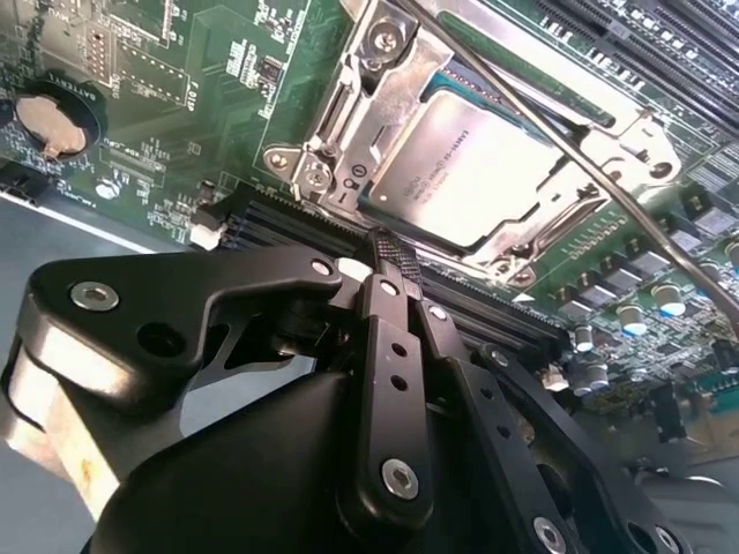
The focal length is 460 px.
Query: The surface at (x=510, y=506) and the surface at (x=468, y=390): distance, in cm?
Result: 2.7 centimetres
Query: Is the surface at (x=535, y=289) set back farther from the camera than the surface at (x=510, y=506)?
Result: yes
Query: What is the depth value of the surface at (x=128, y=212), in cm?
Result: 17.2 centimetres
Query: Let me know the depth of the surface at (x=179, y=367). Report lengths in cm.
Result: 6.7 centimetres
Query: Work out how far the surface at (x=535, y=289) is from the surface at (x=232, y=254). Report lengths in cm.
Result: 11.6 centimetres
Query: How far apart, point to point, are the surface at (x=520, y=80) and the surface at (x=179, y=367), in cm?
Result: 9.8 centimetres
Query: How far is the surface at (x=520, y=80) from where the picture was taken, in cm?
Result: 10.9 centimetres
